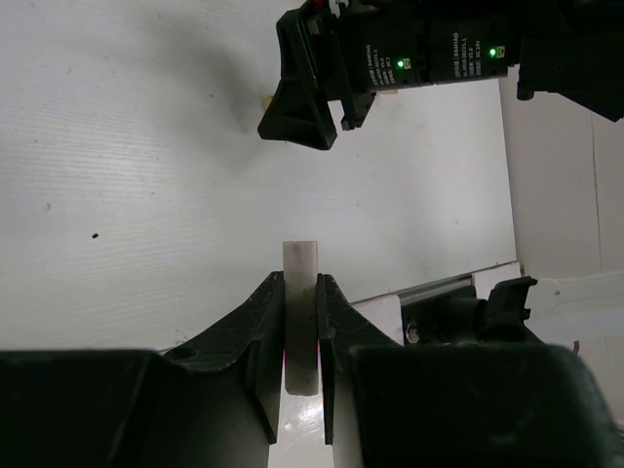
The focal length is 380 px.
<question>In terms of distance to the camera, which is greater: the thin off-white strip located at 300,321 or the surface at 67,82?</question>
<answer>The surface at 67,82.</answer>
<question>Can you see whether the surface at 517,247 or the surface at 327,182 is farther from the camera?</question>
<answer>The surface at 517,247.</answer>
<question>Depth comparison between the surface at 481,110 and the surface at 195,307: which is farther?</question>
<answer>The surface at 481,110.</answer>
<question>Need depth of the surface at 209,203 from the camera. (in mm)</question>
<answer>337 mm.</answer>
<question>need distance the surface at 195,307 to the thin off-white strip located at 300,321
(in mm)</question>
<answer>216 mm.</answer>
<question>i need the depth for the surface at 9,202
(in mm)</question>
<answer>245 mm.</answer>
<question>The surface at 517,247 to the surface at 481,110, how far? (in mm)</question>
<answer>282 mm.</answer>
